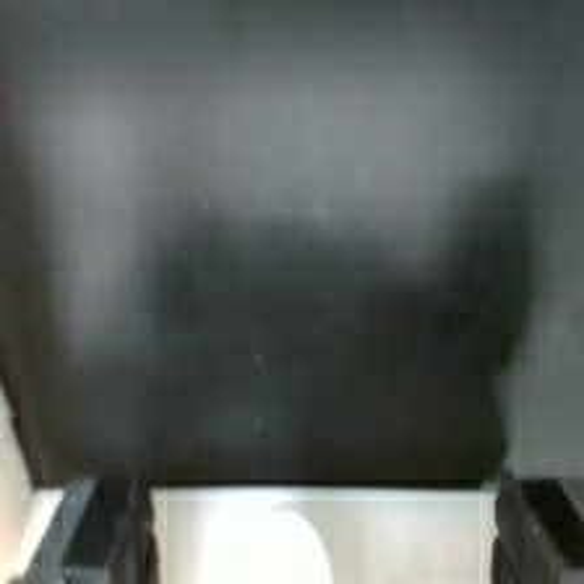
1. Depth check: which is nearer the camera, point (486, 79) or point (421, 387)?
point (486, 79)
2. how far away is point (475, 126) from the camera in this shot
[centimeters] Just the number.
7.1
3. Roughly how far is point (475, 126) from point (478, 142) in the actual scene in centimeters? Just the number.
0.2
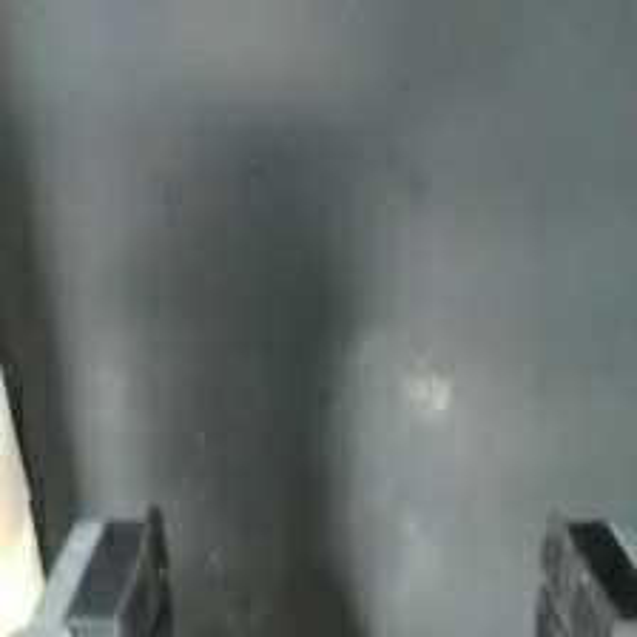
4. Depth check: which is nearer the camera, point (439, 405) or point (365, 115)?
point (365, 115)
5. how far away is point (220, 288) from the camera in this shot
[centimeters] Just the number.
12.9
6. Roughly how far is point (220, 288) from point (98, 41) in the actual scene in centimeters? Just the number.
4.6
